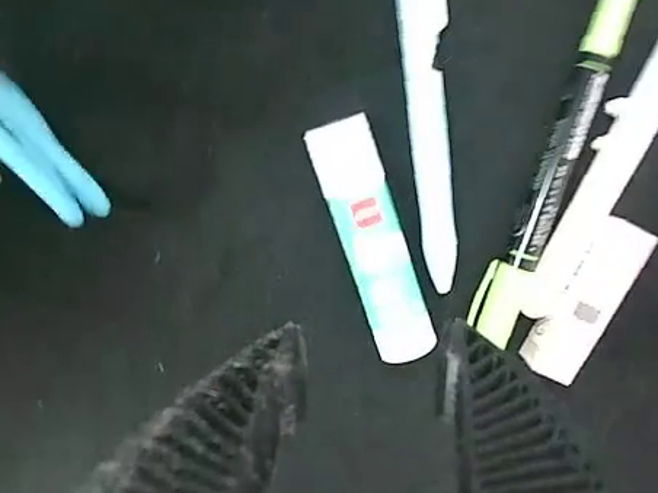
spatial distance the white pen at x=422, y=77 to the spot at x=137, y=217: 10.5cm
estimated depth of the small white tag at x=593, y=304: 24.0cm
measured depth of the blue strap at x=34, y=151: 19.7cm
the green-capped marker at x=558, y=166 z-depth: 22.8cm
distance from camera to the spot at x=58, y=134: 21.5cm
